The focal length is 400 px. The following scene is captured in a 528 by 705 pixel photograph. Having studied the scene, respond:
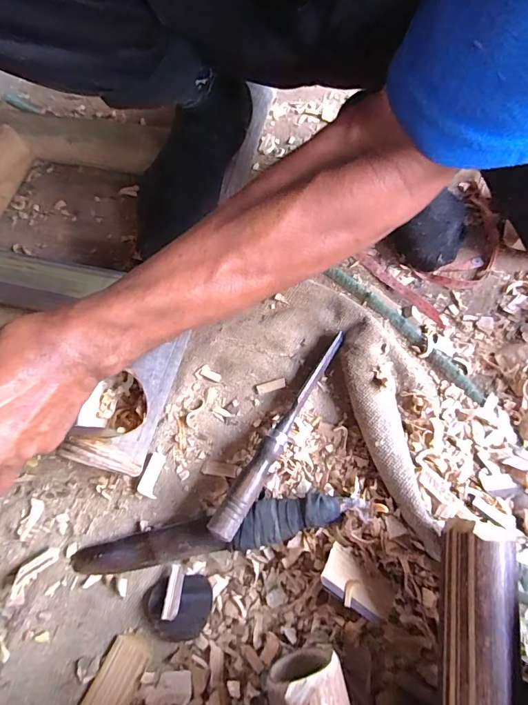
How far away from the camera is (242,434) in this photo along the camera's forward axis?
0.425m

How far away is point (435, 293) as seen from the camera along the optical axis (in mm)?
479

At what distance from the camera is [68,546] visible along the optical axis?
0.389 meters

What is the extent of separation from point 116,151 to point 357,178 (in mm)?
406

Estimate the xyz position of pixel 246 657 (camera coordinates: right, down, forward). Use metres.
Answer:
(-0.015, 0.261, 0.341)

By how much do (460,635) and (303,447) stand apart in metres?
0.193

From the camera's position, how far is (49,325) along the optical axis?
0.820 feet

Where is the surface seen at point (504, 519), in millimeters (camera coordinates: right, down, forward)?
(219, 152, 363)

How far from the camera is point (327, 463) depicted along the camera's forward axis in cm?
40.3

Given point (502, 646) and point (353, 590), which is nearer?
point (502, 646)

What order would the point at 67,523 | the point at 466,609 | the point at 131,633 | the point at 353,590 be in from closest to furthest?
the point at 466,609 < the point at 353,590 < the point at 131,633 < the point at 67,523

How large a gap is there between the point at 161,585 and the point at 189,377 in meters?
0.204

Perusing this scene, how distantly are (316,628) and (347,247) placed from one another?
31.3 cm

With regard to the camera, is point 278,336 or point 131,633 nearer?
point 131,633

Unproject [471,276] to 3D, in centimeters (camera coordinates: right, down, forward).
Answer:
(25.2, -9.2, 48.5)

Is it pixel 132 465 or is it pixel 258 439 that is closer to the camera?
pixel 132 465

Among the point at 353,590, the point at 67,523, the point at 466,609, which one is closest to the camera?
the point at 466,609

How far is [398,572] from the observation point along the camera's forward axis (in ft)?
1.125

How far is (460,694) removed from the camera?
0.845 feet

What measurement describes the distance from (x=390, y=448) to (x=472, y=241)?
0.977 feet

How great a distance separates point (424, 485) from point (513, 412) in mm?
132

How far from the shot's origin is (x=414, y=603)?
0.329 meters

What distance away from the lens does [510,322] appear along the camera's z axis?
45.5 cm
